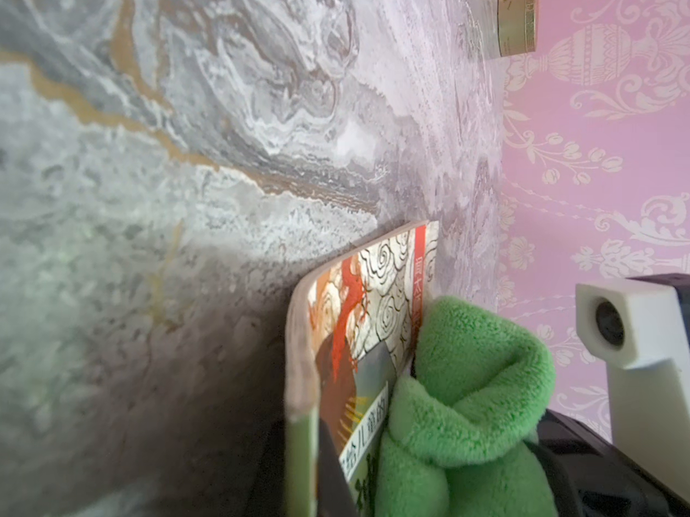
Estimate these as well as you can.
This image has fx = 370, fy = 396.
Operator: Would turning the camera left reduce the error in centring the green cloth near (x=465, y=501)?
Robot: no
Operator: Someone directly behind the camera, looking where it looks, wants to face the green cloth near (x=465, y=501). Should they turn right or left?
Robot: right
